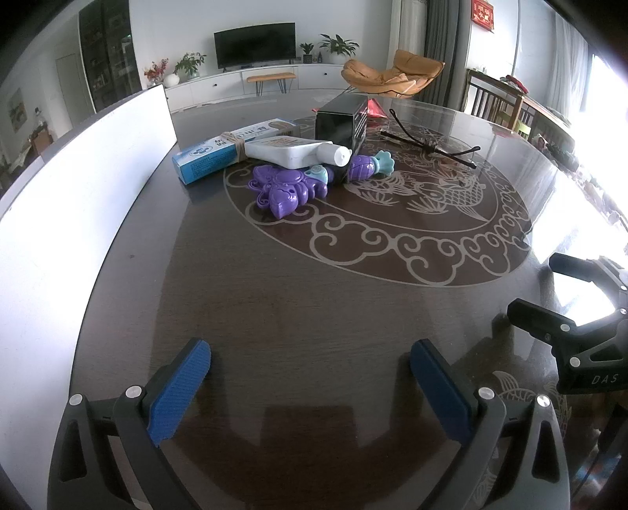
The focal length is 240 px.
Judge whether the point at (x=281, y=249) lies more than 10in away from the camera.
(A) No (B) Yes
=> (A) No
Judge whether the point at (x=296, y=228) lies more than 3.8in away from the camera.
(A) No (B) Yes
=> (B) Yes
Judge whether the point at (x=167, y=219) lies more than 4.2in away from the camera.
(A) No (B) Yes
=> (B) Yes
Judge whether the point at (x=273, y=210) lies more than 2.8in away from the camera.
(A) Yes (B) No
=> (A) Yes
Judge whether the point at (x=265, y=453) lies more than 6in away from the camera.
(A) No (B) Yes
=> (A) No
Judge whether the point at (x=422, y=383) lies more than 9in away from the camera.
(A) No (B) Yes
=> (A) No
